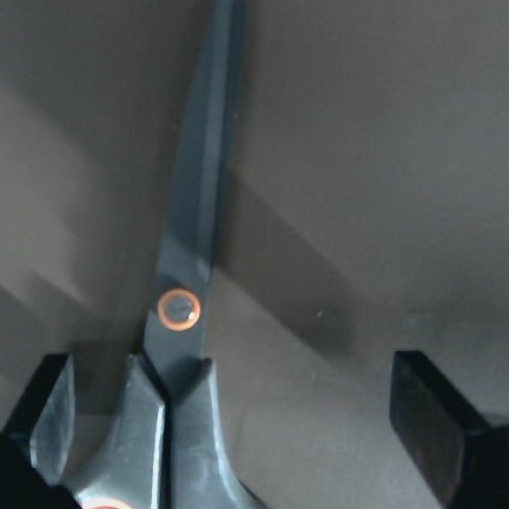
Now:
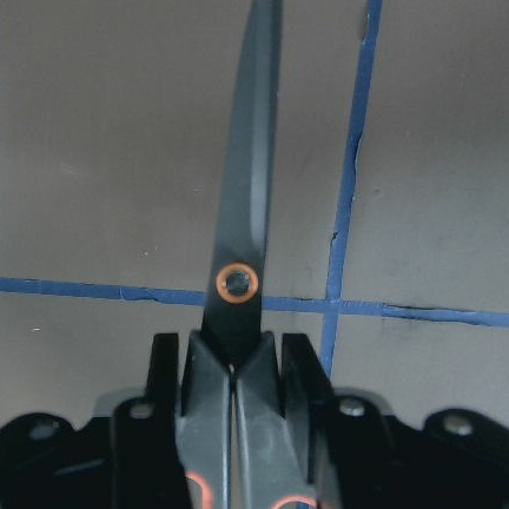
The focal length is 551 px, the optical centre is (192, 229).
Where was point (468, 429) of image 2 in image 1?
on the gripper
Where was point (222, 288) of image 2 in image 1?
moved
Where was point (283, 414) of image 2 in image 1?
on the gripper
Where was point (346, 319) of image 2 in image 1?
out of view
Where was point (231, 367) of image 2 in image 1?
moved
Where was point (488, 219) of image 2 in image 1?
out of view
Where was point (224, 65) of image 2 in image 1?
out of view
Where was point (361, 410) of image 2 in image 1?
on the gripper
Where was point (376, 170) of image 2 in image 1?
out of view
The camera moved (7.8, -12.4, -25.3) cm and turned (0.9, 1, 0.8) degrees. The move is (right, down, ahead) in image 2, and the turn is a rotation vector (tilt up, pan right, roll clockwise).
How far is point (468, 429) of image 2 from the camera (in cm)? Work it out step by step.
In image 1: it moves with the camera, so can't triangulate
Depth by eye ≈ 10.1 cm
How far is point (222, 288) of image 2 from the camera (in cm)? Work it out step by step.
In image 1: it moved, so can't triangulate
Depth by eye ≈ 14.0 cm
